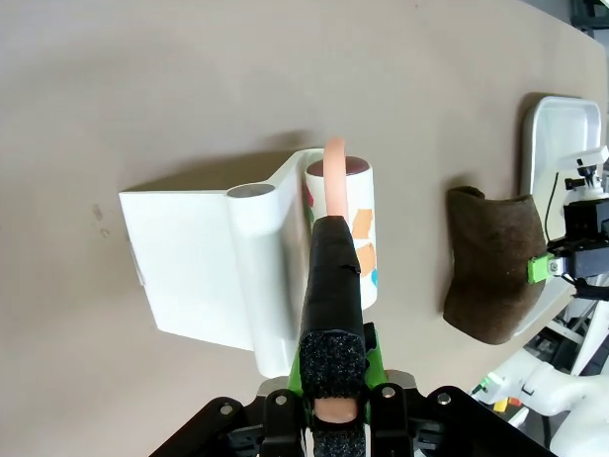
What's the depth of the surface at (84,166) in this frame, in centimeters? 18.7 cm
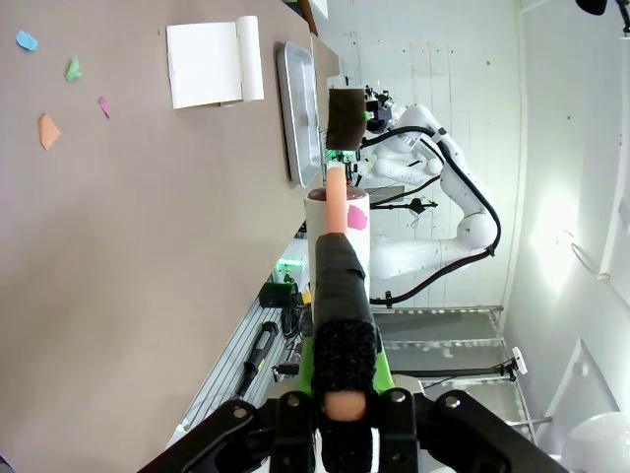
What's the depth of the surface at (464,279) in this frame, in centimeters? 408.9 cm
